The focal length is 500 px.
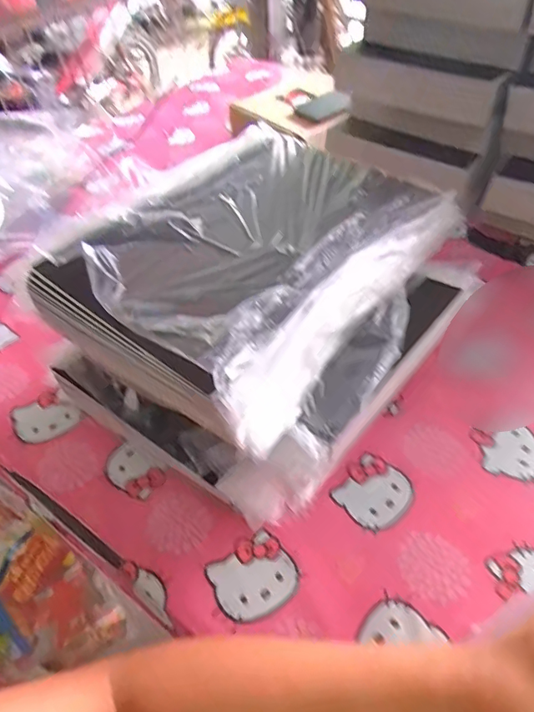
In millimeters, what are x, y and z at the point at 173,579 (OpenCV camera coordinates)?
(-90, 214, 474)

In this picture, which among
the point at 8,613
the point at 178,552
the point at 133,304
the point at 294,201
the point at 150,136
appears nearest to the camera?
the point at 133,304

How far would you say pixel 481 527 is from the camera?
50.4 centimetres

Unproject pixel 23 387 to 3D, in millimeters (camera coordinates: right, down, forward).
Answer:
(-319, 41, 649)

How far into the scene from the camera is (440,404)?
605 mm

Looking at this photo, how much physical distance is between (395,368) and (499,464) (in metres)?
0.187

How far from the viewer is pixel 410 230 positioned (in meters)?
0.504

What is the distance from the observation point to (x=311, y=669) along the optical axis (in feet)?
0.855

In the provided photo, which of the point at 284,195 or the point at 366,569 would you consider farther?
the point at 284,195

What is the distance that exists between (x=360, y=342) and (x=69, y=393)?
0.375 meters

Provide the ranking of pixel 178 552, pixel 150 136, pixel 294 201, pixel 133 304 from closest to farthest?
pixel 133 304 → pixel 178 552 → pixel 294 201 → pixel 150 136

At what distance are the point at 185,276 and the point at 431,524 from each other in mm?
347

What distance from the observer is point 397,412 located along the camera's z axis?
0.595 m

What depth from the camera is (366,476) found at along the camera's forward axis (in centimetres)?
54.5

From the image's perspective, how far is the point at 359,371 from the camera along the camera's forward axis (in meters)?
0.457

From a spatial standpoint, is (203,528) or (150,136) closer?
(203,528)

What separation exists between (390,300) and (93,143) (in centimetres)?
69.8

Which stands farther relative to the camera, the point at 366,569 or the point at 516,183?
the point at 516,183

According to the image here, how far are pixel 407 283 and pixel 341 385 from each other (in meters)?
0.159

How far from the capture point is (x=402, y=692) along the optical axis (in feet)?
0.786

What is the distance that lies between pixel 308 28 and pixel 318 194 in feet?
4.822

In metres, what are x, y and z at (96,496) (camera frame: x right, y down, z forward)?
(-0.191, 0.157, 0.553)

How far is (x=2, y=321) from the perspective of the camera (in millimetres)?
758
